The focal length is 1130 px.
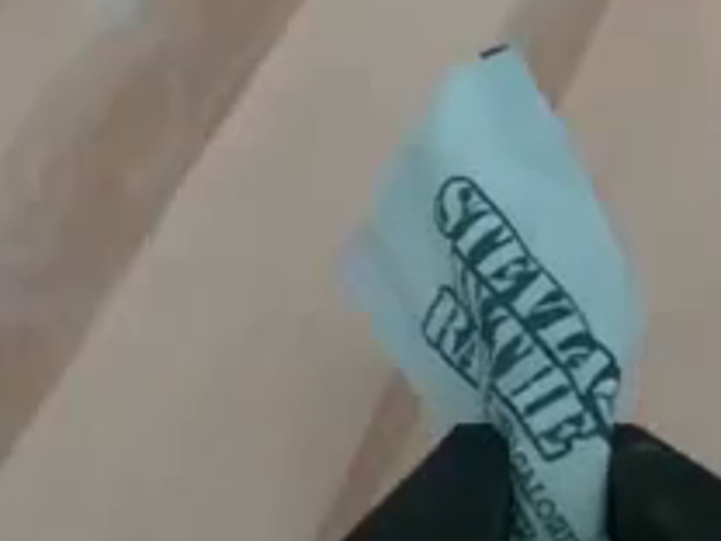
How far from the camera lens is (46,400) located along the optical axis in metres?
0.155

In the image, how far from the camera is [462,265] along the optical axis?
112 mm

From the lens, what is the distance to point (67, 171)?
6.82 inches

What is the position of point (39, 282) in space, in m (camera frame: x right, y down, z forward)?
(-0.046, 0.002, 0.164)

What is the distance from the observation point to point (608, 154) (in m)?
0.173

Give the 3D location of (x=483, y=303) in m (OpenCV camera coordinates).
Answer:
(0.012, 0.003, 0.109)

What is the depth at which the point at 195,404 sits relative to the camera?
154 millimetres

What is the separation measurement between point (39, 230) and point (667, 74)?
3.97 inches

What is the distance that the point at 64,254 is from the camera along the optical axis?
0.166m

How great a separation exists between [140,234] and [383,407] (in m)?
0.045

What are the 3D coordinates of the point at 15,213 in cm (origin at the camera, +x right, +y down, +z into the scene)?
(-5.1, -0.8, 17.0)

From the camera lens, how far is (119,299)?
162 mm

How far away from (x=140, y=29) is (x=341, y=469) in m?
0.083

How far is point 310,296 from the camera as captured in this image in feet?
0.532

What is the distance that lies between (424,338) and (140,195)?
2.70 inches

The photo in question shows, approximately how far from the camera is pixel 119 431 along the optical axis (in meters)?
0.153

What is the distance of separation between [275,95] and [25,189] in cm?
4.1
